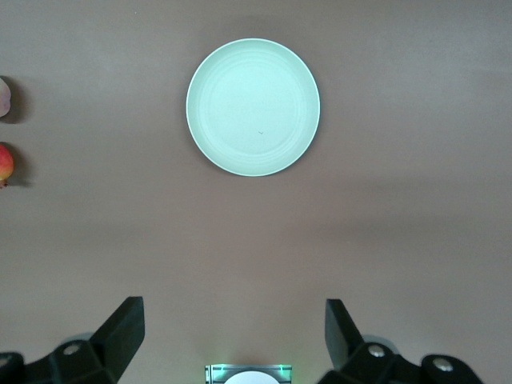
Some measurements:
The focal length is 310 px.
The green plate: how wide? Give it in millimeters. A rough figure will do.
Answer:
228
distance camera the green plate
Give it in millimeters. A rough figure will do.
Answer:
542
